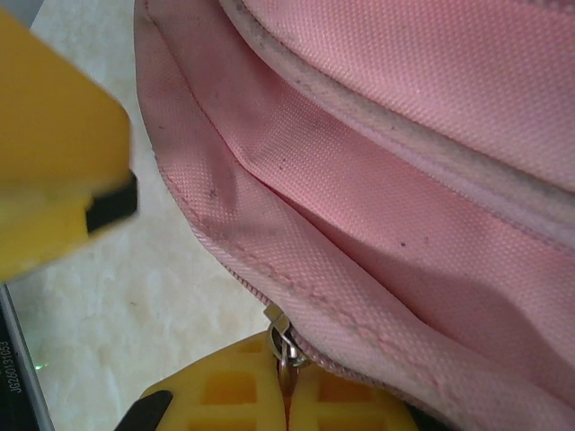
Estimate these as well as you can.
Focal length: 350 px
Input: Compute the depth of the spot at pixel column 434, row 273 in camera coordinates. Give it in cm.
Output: 7.1 centimeters
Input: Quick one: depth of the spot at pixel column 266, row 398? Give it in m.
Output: 0.061 meters
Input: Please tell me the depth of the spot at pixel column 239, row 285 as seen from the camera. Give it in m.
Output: 0.159 meters
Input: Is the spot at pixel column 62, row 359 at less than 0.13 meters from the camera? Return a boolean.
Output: false
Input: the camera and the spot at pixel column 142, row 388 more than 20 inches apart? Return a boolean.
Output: false
